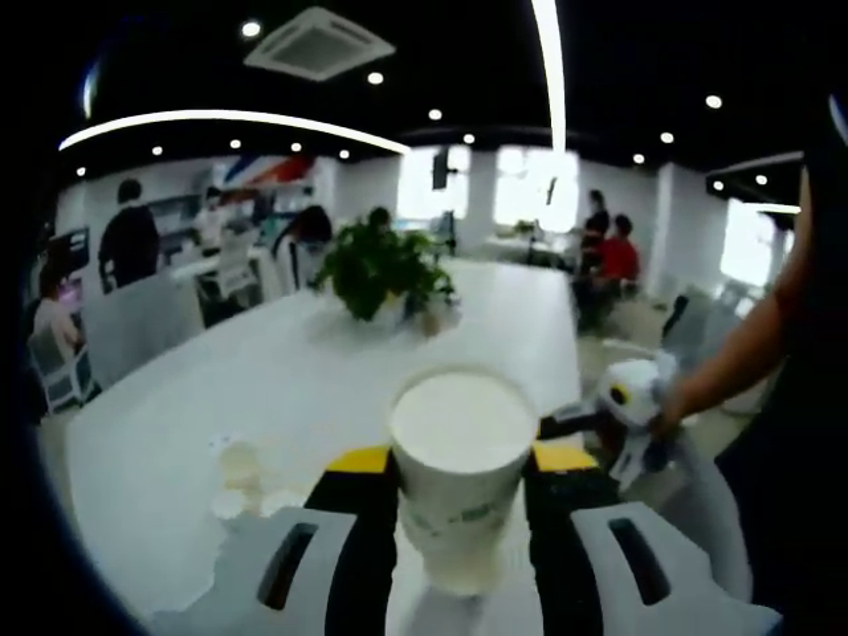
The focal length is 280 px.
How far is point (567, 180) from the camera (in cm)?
443.8
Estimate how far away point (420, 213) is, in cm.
548.1
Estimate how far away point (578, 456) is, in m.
0.086
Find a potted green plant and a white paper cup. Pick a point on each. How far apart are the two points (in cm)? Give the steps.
Potted green plant: at (382, 269), depth ≈ 69.3 cm
White paper cup: at (459, 457), depth ≈ 7.9 cm
Difference across the image ≈ 25.7 cm
Depth difference = 69.3 − 7.9 = 61.4 cm
Total distance = √(difference across the image² + depth difference²) = √(25.7² + 61.4²) = 66.6 cm
